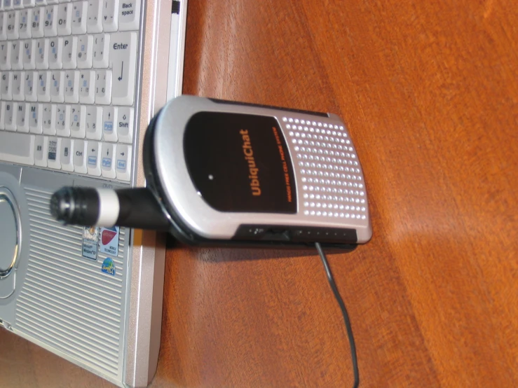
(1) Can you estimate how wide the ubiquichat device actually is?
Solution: 6.3cm
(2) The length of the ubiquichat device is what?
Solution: 10.1cm
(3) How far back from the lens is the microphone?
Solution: 35.6cm
